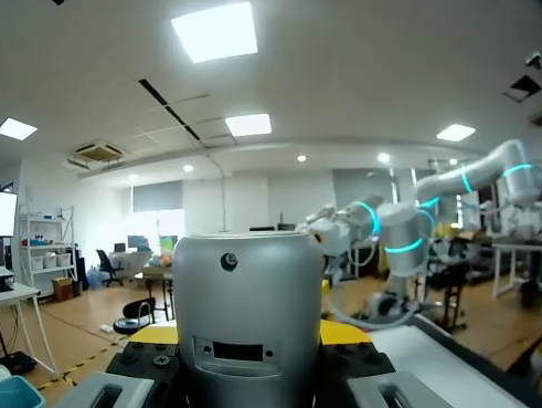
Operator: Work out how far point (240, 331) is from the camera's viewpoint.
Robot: Close to 0.062 metres.
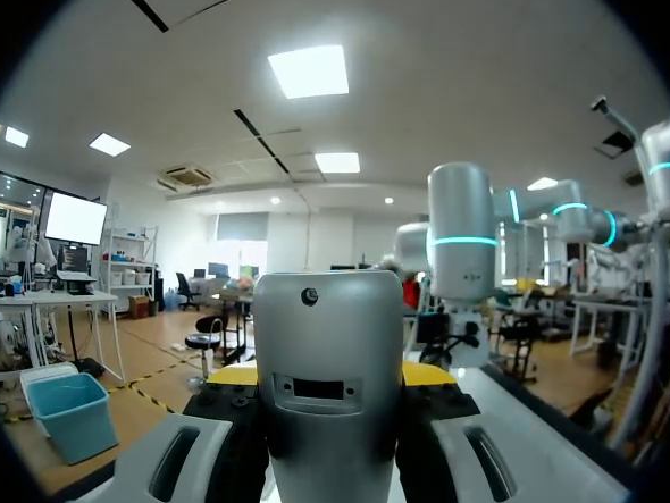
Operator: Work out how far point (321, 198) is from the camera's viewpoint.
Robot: Close to 4.716 metres.
